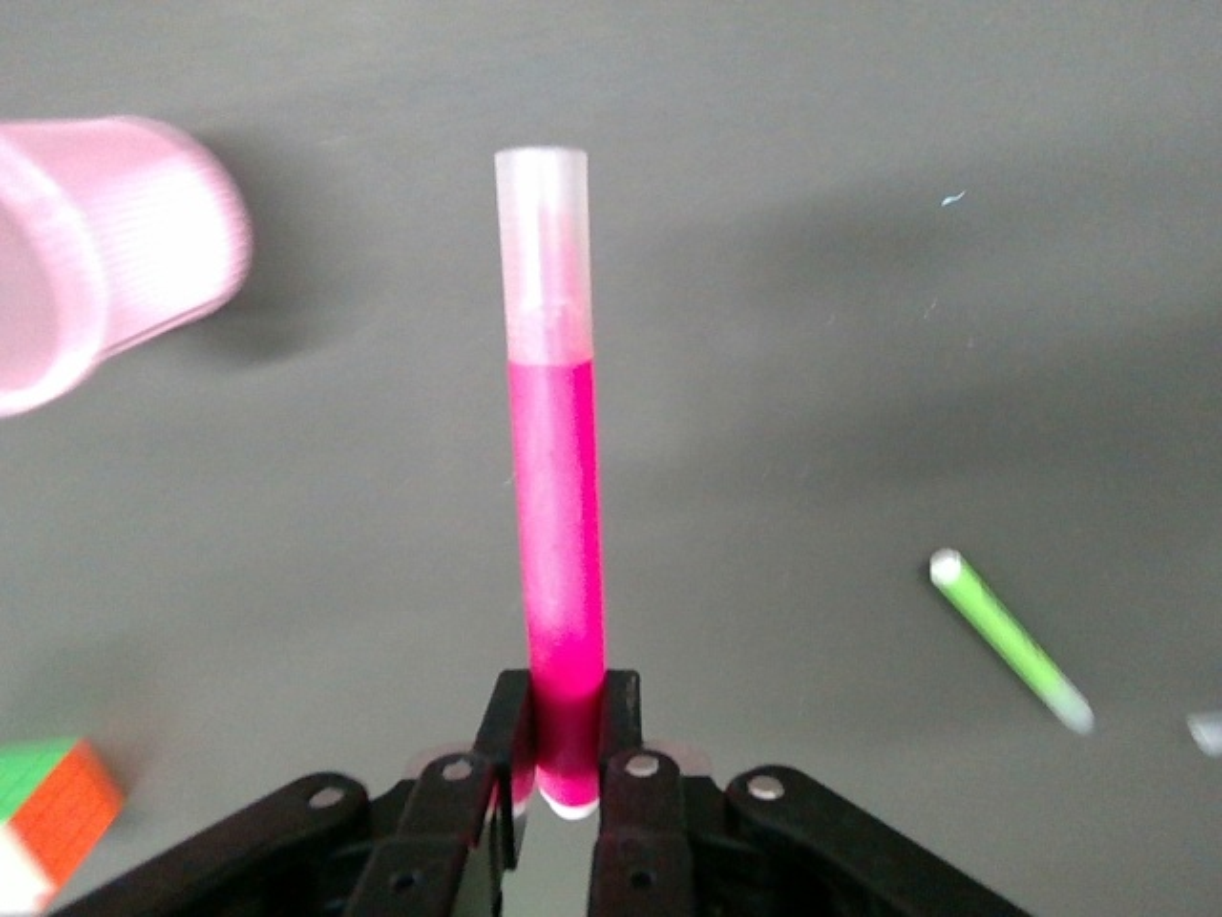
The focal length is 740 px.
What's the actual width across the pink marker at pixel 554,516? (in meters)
0.015 m.

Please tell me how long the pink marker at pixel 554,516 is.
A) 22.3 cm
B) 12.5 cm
B

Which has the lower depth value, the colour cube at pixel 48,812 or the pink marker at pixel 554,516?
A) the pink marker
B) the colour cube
A

